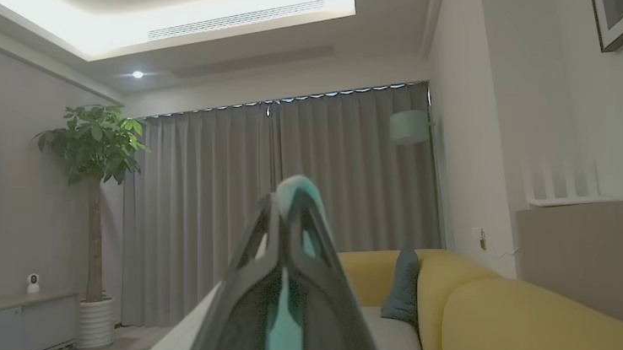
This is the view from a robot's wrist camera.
Q: Is the potted plant at (x=92, y=148) less than 8 metres out from the lens?
A: Yes.
Q: Given pixel (x=577, y=102) and pixel (x=246, y=210), return the one farther from the camera.
A: pixel (x=246, y=210)
Q: Estimate the extra distance from the camera to pixel (x=444, y=200) compared with pixel (x=463, y=287). Measure in m.
A: 2.03
Q: What's the distance to pixel (x=383, y=245) from the camera position? Measure in m.
A: 3.68
Q: Which is closer to the camera if you compare pixel (x=103, y=68) and pixel (x=622, y=101)?
A: pixel (x=622, y=101)
Q: need distance the potted plant at (x=92, y=148) to pixel (x=577, y=102)
Measure in m.
A: 3.24
